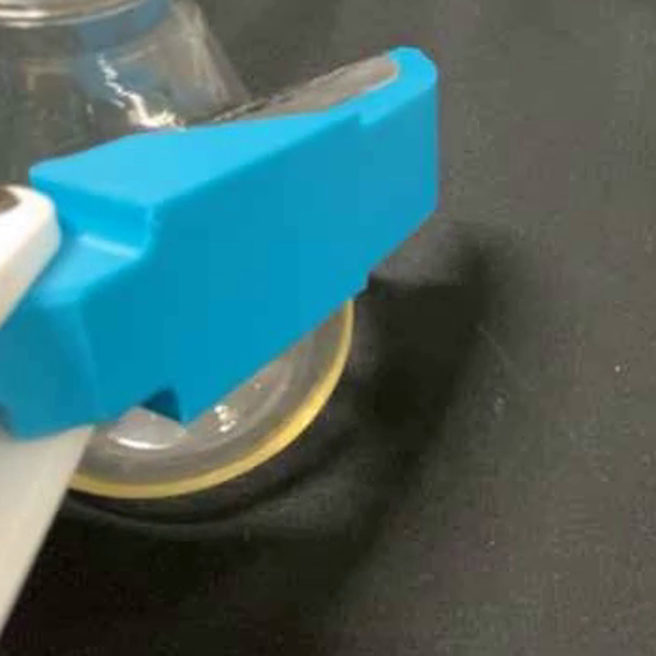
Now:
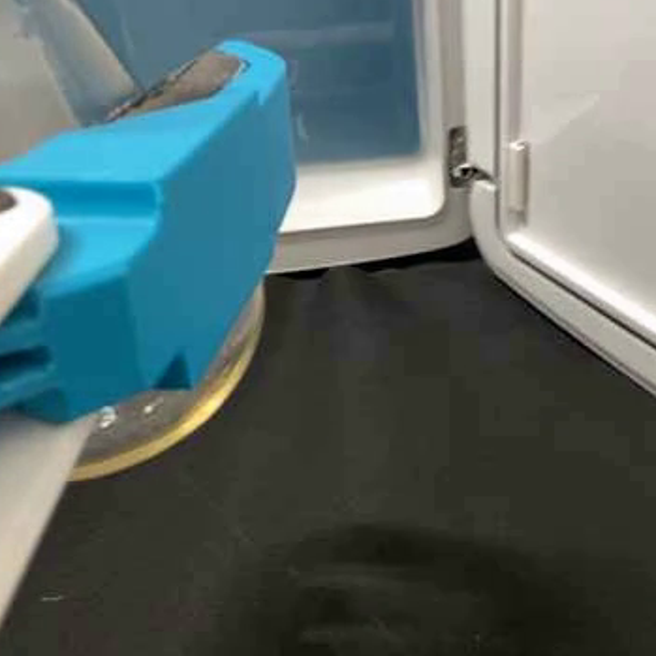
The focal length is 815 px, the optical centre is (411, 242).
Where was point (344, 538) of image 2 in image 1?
[436, 226]
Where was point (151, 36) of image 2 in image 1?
out of view
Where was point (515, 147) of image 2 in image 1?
out of view
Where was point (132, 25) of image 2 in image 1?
out of view
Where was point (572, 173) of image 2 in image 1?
out of view
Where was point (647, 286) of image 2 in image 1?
out of view
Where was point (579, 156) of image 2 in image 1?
out of view
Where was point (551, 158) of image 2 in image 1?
out of view
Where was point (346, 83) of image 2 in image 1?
out of view
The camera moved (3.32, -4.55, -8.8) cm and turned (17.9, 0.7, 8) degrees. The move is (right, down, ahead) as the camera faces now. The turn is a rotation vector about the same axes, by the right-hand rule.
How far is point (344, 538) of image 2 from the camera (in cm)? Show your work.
In image 1: (436, 226)
Lens distortion: small
With the camera's turn undone = (436, 226) rotated by (-17.9, -0.7, -8) degrees = (443, 484)
Shift in x = 443 - 344 = 99 px
Pixels from centre = 443 - 411 = 32 px
Depth = (focal length * move right - pixels from centre * move ahead) / shift = (815 * 3.32 - 32 * (-8.8)) / 99 = (2705.8 - (-281.6)) / 99 = 2987.4 / 99 = 30.2 cm
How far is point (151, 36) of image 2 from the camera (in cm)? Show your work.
In image 1: out of view, so can't triangulate
Depth ≈ 59.6 cm
